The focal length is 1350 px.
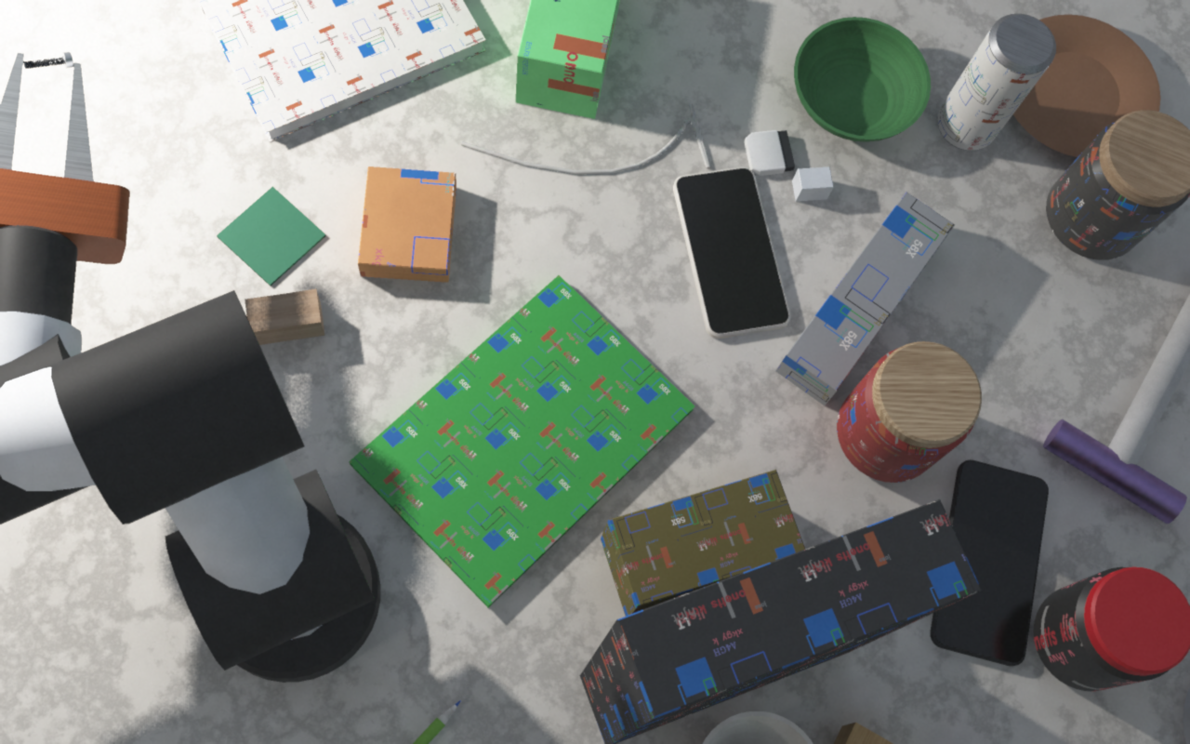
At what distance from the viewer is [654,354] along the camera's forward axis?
107.7 centimetres

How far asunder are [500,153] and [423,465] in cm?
27.4

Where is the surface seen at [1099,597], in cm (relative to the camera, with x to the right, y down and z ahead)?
(34.9, 15.6, 93.7)

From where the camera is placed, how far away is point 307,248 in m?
1.08

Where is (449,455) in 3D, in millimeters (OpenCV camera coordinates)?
(-110, 63, 1027)

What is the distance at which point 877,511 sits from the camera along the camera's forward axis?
3.447ft

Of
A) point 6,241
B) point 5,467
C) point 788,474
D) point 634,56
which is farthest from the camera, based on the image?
point 634,56

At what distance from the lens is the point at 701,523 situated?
96.5cm

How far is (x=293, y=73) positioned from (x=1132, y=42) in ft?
2.38

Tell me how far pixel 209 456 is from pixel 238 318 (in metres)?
0.07

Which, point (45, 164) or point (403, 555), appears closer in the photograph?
point (403, 555)

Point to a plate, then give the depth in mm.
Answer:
(1087, 85), 1184 mm

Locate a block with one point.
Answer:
(813, 183)

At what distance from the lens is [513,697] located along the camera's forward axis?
985 mm

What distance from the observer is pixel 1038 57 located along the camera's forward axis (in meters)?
1.03

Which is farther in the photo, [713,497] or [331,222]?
[331,222]

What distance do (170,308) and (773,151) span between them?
50.5 cm

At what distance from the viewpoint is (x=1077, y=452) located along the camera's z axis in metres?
1.05

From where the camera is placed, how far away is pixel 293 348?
3.462 ft
